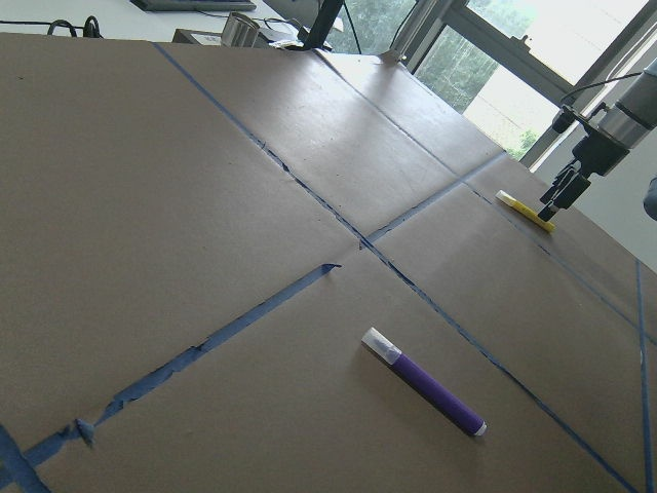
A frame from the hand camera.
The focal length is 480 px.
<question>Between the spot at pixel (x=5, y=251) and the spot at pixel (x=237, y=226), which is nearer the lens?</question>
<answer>Should be the spot at pixel (x=5, y=251).</answer>
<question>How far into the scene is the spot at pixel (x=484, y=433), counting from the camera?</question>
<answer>Roughly 43.2 centimetres.</answer>
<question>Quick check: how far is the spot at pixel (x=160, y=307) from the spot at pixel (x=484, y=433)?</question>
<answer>30.3 centimetres or so.</answer>
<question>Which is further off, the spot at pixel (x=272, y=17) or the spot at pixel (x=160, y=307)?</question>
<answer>The spot at pixel (x=272, y=17) is more distant.</answer>
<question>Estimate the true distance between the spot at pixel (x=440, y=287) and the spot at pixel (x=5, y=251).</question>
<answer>~43.7 centimetres</answer>
